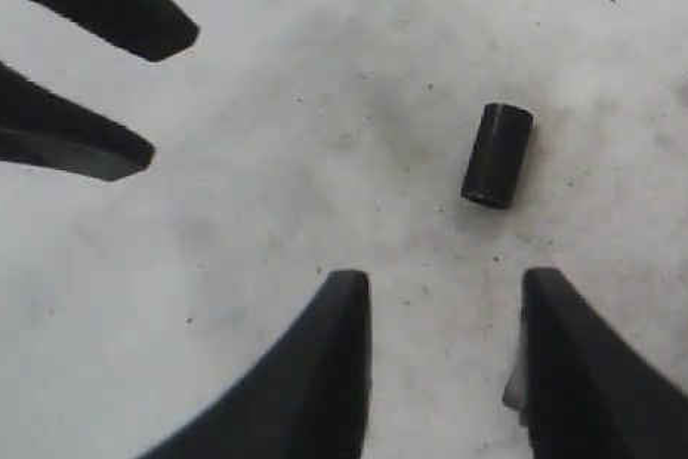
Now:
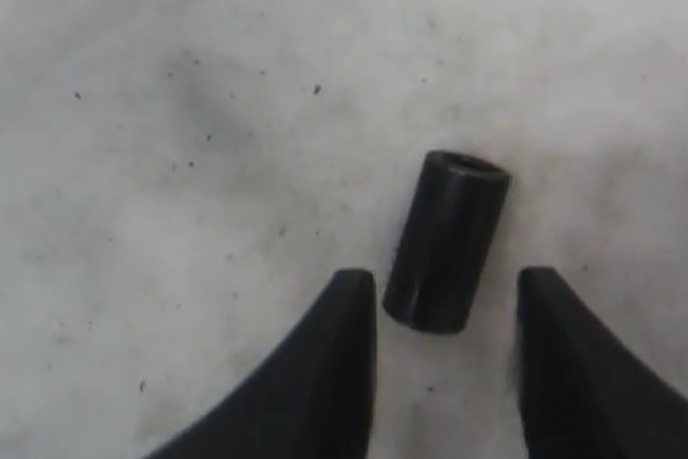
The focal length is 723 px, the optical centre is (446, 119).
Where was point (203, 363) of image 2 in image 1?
[358, 249]
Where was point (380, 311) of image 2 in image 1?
[465, 210]
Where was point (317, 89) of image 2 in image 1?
[430, 86]
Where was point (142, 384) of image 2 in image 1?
[321, 266]
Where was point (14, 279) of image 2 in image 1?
[252, 206]
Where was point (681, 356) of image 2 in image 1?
[651, 223]
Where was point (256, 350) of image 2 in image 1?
[390, 239]
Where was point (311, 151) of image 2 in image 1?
[425, 120]
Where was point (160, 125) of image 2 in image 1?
[342, 112]
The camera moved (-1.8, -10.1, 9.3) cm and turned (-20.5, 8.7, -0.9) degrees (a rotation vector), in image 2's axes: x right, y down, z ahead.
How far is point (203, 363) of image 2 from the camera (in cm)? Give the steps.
Same point in image 1: (358, 249)
Lens distortion: small
Without the rotation = (358, 249) rotated by (20.5, -8.7, 0.9) degrees = (242, -15)
Shift in y = -15 - 363 = -378 px
Pixels from centre = -15 - 119 = -134 px
Depth = (focal length × move down - pixels from centre × move ahead) / shift = (723 × (-10.1) - (-134) × 9.3) / (-378) = (-7302.3 - (-1246.2)) / (-378) = -6056.1 / (-378) = 16.0 cm
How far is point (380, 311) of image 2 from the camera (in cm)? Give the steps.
Same point in image 1: (465, 210)
Lens distortion: small
Without the rotation = (465, 210) rotated by (20.5, -8.7, 0.9) degrees = (353, -54)
Shift in y = -54 - 311 = -365 px
Pixels from centre = -54 - 119 = -173 px
Depth = (focal length × move down - pixels from centre × move ahead) / shift = (723 × (-10.1) - (-173) × 9.3) / (-365) = (-7302.3 - (-1608.9)) / (-365) = -5693.4 / (-365) = 15.6 cm
